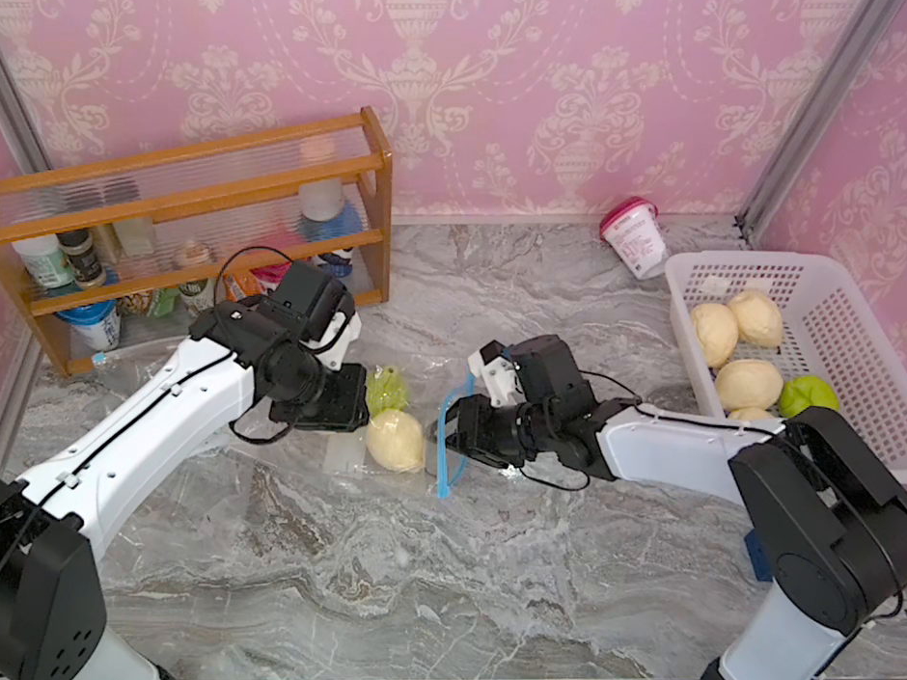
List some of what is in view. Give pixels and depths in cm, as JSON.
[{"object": "white plastic basket", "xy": [829, 334], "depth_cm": 102.9}, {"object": "white green bottle on shelf", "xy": [43, 258], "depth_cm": 90.4}, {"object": "pink lid yogurt cup", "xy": [630, 224], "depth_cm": 113.4}, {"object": "blue lid cup lower shelf", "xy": [97, 324], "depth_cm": 97.8}, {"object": "dark spice jar on shelf", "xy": [77, 242], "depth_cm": 88.3}, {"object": "blue white bottle on shelf", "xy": [326, 214], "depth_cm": 101.8}]
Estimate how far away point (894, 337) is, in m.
0.94
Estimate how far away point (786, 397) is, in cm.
95.2
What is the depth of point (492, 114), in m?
1.09
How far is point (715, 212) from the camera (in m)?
1.27
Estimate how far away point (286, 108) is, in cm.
108.1
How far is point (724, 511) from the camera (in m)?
0.91
